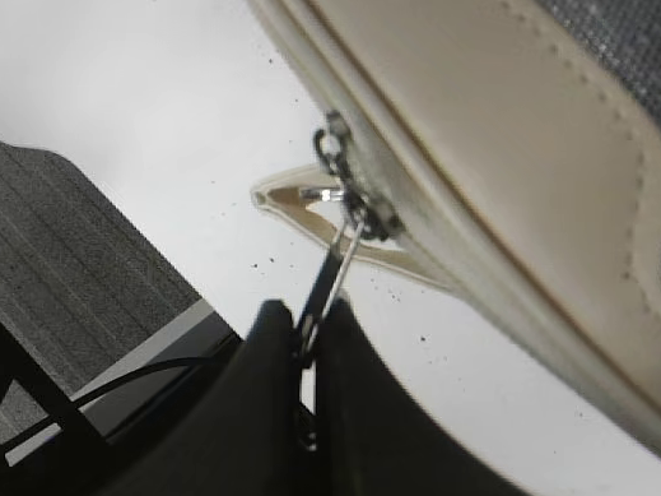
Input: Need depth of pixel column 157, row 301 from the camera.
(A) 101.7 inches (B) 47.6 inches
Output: B
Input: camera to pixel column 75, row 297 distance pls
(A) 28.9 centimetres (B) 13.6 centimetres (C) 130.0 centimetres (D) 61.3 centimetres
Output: C
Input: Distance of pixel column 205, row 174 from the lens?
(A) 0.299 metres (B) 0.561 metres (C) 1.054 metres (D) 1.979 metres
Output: A
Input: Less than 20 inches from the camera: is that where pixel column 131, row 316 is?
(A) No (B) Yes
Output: A
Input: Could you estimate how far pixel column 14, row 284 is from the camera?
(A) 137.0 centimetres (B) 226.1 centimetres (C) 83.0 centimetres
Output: A
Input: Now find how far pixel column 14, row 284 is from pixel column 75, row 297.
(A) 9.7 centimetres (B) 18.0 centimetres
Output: B
